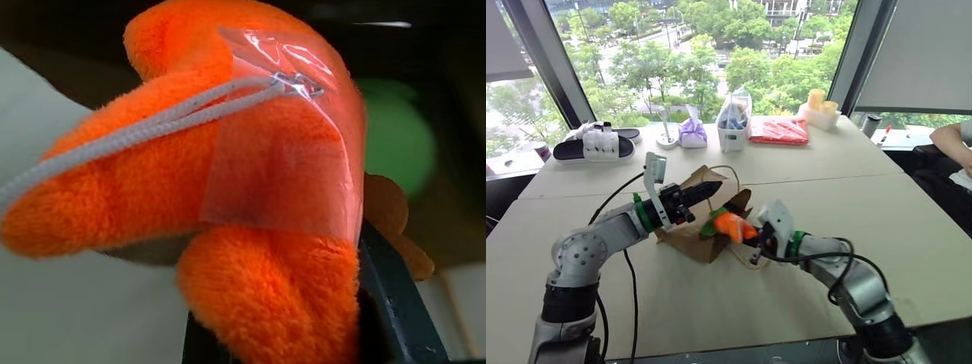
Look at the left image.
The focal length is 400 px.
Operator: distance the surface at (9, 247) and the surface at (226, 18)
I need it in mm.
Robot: Approximately 60 millimeters.
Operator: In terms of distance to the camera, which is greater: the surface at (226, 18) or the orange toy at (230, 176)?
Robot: The surface at (226, 18) is deeper.
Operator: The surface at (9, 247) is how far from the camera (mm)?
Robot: It's 64 millimeters away.
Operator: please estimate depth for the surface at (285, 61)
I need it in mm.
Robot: It's roughly 69 millimeters from the lens.
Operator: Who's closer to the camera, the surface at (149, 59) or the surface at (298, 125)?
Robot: The surface at (298, 125) is the nearer one.
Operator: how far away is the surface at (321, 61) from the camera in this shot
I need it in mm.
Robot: Somewhere near 73 millimeters.
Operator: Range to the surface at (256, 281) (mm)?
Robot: I'd say 57 millimeters.
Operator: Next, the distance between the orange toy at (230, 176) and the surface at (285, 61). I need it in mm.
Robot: It comes to 25 millimeters.
